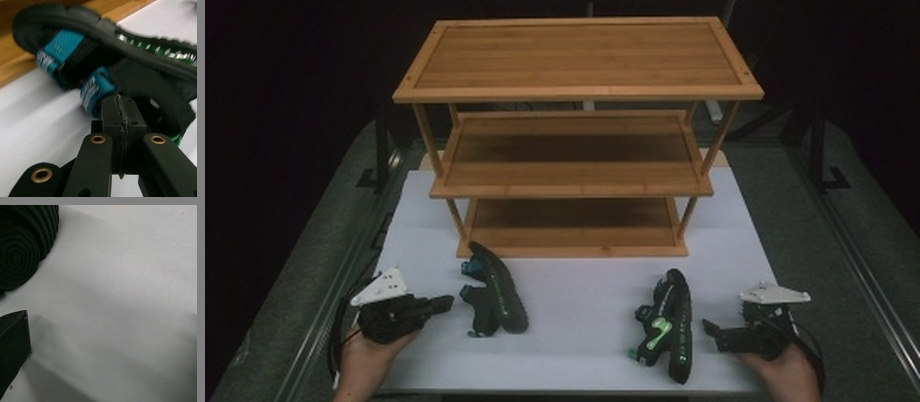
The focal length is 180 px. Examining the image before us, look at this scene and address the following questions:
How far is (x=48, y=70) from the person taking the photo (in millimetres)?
157

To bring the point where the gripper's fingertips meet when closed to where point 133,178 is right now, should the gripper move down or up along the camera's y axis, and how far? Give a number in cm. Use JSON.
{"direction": "down", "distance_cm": 6.3}

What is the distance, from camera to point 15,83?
0.666 feet

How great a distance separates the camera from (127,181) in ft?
0.504

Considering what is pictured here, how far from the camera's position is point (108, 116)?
3.46 inches

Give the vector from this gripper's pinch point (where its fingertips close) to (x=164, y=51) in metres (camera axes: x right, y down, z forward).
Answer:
(0.039, -0.043, 0.022)

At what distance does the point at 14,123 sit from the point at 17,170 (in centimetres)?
4.6

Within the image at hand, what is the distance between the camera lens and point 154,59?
5.17 inches

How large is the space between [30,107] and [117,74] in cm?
10.6

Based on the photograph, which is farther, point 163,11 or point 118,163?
point 163,11

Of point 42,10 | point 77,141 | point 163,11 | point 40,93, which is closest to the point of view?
point 42,10

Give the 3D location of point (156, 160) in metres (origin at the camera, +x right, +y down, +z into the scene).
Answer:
(0.020, 0.021, 0.060)

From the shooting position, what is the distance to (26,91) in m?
0.198

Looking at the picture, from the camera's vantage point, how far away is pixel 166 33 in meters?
0.293

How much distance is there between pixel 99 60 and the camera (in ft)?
0.511

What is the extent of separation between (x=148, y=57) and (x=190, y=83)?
0.042m

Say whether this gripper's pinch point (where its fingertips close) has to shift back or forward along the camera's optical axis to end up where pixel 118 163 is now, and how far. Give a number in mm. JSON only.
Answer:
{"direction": "back", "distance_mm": 32}

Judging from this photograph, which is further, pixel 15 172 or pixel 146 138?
pixel 15 172

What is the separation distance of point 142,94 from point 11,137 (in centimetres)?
12.6

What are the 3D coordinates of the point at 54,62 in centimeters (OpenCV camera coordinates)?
(-3.8, -3.1, 15.4)

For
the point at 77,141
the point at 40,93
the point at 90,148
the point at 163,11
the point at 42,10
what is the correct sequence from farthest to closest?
the point at 163,11 > the point at 40,93 > the point at 77,141 > the point at 42,10 > the point at 90,148

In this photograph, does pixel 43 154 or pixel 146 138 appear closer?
pixel 146 138

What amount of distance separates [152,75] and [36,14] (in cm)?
10.4

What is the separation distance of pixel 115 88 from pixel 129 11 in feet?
0.791

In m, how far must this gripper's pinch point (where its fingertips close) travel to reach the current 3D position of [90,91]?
0.034

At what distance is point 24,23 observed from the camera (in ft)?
0.487

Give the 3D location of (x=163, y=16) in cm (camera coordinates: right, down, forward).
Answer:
(12.0, -15.2, 32.7)
